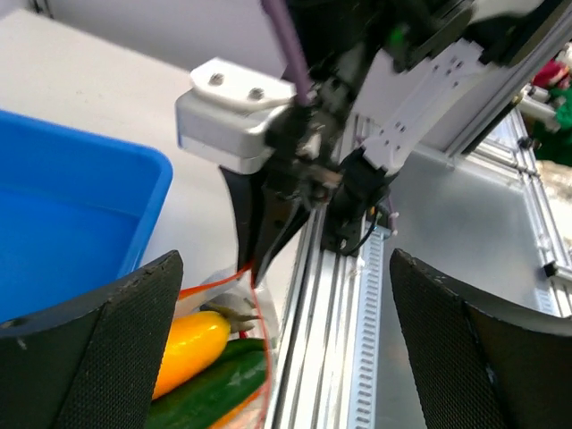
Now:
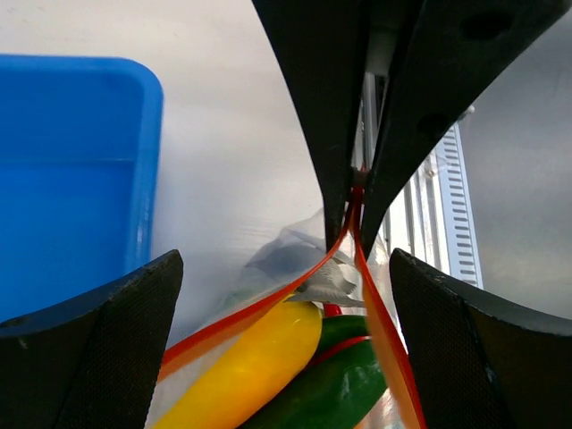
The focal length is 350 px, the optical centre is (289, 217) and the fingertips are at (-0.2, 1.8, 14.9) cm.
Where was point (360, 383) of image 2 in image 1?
[248, 375]
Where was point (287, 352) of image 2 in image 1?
[201, 343]
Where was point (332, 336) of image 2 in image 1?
[239, 349]
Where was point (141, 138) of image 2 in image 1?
[149, 202]
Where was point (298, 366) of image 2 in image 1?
[207, 357]
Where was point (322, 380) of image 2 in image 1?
[222, 370]
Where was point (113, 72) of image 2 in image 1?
[144, 156]
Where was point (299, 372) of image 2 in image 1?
[209, 364]
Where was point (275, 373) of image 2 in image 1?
[192, 357]
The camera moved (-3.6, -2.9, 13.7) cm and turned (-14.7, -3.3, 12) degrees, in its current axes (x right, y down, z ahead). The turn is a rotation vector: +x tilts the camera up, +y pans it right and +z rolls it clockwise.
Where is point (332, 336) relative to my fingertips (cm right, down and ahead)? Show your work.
Same point in image 1: (239, 349)
Lens distortion: small
Without the rotation = (239, 349) rotated by (14.7, 3.3, -12) degrees = (279, 259)
Disparity in y = 259 - 336 = -77 px
Pixels from centre = 259 - 217 = 42 px
Depth = (focal length · move down - pixels from centre · move ahead) / disparity = (350 · (-2.9) - 42 · 13.7) / (-77) = (-1015 - 575.4) / (-77) = -1590.4 / (-77) = 20.7 cm
Right of the camera = (x - centre x) · depth / focal length = (332 - 289) · 20.7 / 350 = 2.5 cm
Down from the camera = (y - centre y) · depth / focal length = (336 - 217) · 20.7 / 350 = 7.0 cm
From the fingertips = (right, down, depth) - fingertips = (2.5, 7.0, 20.7) - (-0.2, 1.8, 14.9) = (2.7, 5.2, 5.8) cm
Between the fingers? no
